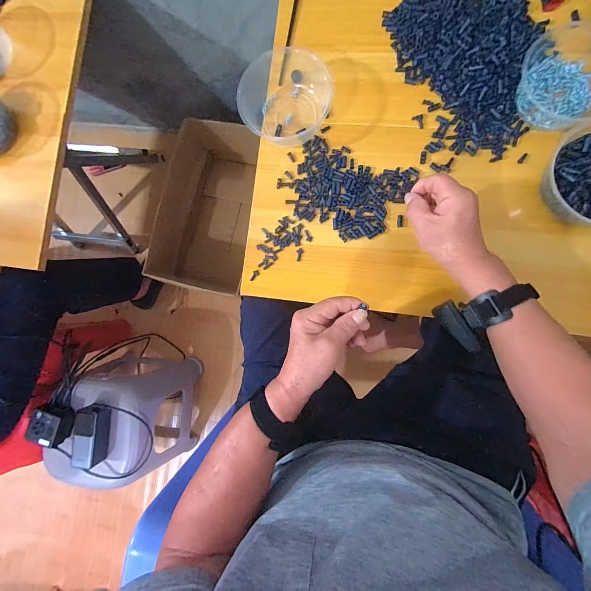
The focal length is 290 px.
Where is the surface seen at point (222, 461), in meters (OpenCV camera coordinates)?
(-0.079, 0.179, 0.316)

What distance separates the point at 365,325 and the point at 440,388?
0.751 ft

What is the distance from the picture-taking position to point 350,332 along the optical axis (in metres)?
0.320

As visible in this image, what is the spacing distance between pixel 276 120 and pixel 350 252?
10.07 inches

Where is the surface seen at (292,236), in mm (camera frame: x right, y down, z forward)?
(-5, -97, 480)

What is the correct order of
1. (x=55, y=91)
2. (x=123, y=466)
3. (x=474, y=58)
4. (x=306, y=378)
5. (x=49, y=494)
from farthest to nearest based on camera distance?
(x=49, y=494) > (x=123, y=466) > (x=55, y=91) > (x=474, y=58) > (x=306, y=378)

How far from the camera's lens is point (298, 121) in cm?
48.5

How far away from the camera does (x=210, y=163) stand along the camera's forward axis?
37.80 inches

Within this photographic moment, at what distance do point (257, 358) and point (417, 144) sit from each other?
1.393 ft

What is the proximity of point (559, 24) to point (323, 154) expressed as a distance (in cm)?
38.7

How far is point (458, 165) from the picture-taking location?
44.8 cm

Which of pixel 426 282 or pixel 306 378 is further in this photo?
pixel 426 282

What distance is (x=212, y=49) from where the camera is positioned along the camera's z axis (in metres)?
0.731

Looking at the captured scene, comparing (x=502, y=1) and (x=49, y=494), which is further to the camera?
(x=49, y=494)

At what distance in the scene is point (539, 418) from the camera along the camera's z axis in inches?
12.00

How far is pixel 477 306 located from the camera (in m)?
0.343

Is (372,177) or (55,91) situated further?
(55,91)

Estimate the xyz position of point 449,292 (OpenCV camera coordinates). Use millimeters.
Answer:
(226, -4, 429)

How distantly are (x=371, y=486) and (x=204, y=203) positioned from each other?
96.5cm

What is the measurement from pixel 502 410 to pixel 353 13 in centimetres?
65.9

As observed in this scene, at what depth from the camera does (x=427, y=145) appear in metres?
0.454

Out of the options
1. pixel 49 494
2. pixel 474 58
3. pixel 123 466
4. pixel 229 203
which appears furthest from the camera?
pixel 49 494

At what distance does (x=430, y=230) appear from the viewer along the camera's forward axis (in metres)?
0.353
